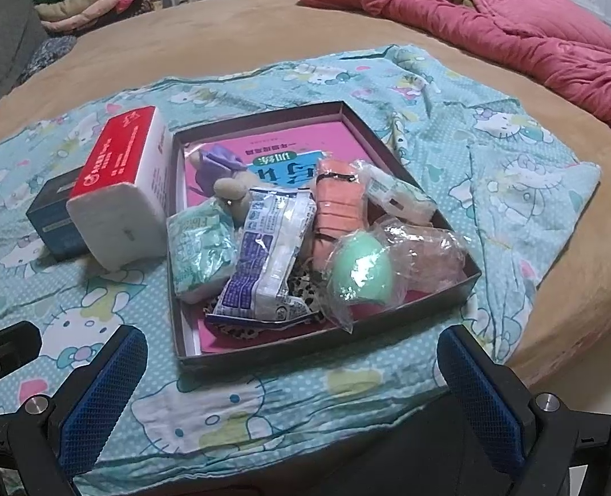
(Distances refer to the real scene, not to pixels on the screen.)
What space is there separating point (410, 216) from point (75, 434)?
261 millimetres

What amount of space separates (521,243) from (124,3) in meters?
2.065

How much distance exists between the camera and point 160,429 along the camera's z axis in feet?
0.695

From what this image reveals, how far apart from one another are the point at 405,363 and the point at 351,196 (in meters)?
0.131

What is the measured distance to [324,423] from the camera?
0.703ft

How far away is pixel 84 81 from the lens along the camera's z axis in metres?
0.716

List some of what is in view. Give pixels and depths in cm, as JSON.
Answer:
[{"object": "shallow dark tray", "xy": [318, 343], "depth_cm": 22.9}, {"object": "red tissue brick", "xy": [125, 195], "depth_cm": 26.0}, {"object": "blue-white bagged pack", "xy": [264, 269], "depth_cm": 22.8}, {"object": "green-white tissue pack", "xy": [199, 255], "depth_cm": 25.2}, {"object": "dark blue box", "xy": [54, 215], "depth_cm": 29.4}]

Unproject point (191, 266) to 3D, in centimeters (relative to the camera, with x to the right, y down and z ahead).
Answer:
(-8.2, 1.4, 24.6)

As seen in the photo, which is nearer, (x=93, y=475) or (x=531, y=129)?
(x=93, y=475)

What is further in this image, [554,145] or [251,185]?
[554,145]

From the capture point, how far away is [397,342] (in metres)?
0.243

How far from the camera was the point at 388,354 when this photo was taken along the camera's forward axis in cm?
23.7

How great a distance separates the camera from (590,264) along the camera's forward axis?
0.276m

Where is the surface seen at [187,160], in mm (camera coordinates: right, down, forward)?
(-141, -103, 395)

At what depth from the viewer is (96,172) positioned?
271 millimetres

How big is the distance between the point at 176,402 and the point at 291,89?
0.493 meters

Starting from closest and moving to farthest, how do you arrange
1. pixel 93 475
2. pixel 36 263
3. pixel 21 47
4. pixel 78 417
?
1. pixel 78 417
2. pixel 93 475
3. pixel 36 263
4. pixel 21 47

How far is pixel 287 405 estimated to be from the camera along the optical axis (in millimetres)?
219
